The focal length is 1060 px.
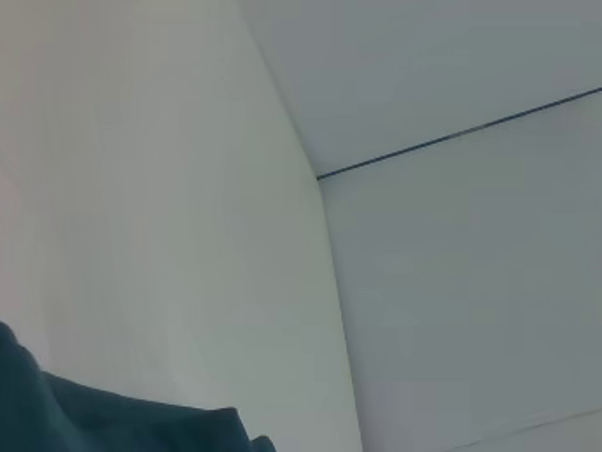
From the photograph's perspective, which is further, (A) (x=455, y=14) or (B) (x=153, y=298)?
(A) (x=455, y=14)

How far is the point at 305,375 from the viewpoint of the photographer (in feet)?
2.79

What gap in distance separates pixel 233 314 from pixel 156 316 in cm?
15.4

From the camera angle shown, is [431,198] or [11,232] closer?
[11,232]

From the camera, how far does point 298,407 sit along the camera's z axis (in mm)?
785

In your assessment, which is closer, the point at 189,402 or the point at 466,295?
the point at 189,402

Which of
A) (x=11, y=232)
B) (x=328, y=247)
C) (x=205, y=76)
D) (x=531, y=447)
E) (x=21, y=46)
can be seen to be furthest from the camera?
(x=328, y=247)

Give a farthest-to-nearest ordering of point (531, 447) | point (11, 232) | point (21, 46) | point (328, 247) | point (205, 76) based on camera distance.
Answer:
1. point (328, 247)
2. point (531, 447)
3. point (205, 76)
4. point (21, 46)
5. point (11, 232)

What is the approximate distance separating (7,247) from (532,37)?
0.82 metres

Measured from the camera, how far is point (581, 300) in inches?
41.01

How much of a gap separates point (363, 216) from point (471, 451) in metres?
0.31

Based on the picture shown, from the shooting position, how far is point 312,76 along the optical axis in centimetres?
111.5

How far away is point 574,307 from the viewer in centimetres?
104.1

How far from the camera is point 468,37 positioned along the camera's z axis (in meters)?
1.09

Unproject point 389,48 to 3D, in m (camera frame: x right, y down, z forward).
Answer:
(0.090, -0.180, 1.096)

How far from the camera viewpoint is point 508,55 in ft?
3.67

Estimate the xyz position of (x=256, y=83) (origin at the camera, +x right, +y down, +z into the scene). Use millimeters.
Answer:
(-42, -134, 1020)

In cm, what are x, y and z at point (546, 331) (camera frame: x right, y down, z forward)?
(24.2, 10.4, 103.5)

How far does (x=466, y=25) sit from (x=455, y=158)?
0.16 m

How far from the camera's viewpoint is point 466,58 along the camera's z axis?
111.6 cm

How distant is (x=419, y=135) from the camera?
119.4 cm

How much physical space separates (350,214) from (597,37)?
32.0 centimetres

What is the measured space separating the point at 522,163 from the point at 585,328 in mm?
215
